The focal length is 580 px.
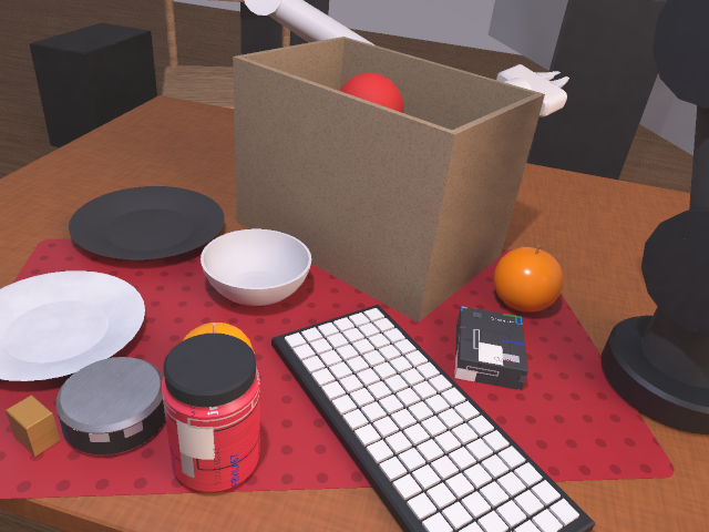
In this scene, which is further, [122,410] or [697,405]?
[697,405]

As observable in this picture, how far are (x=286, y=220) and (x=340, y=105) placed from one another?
0.180 m

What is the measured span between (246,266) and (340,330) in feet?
0.527

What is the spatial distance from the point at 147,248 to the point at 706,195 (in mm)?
595

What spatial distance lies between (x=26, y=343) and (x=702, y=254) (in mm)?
618

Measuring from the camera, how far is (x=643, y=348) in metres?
0.586

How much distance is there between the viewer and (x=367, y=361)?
567 millimetres

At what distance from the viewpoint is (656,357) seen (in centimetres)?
56.5

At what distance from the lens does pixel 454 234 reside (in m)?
0.624

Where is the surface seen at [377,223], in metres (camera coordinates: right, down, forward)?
(0.025, -0.046, 0.629)

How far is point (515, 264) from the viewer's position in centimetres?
65.1

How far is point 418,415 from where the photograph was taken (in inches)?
20.20

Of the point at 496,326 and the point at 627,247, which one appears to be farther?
the point at 627,247

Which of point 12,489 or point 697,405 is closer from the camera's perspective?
point 12,489

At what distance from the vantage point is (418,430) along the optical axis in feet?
1.636

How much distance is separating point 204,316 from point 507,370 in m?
0.319

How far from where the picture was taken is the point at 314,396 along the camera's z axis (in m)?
0.527

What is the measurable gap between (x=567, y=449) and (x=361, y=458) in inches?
7.46

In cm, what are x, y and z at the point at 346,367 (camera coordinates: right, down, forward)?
(-0.8, 9.7, 55.5)

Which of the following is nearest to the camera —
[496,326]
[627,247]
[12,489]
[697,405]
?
[12,489]

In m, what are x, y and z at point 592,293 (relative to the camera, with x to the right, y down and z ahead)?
(0.298, 0.034, 0.730)

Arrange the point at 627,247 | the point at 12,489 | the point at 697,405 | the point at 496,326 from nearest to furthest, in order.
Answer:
1. the point at 12,489
2. the point at 697,405
3. the point at 496,326
4. the point at 627,247

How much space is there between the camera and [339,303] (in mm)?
665
